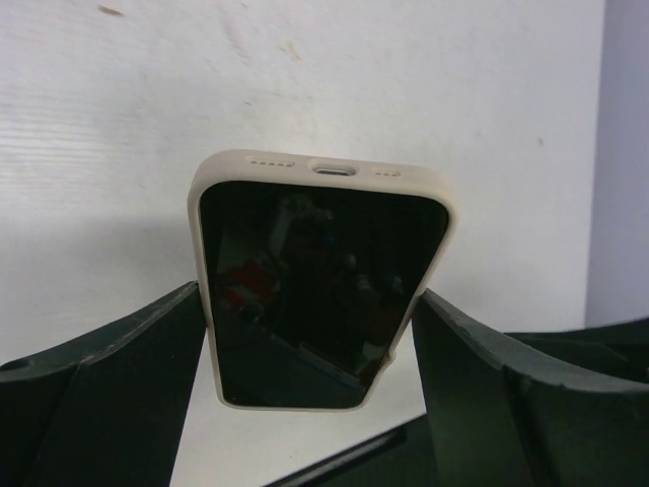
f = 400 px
farthest of pixel (130, 272) and the cream case at (325, 167)	Pixel (130, 272).
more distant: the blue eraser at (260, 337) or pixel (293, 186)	No blue eraser visible.
pixel (256, 126) depth from viewpoint	296 mm.
pixel (41, 360) compared to pixel (505, 305), nearer	Pixel (41, 360).
phone (x, y)	(319, 285)
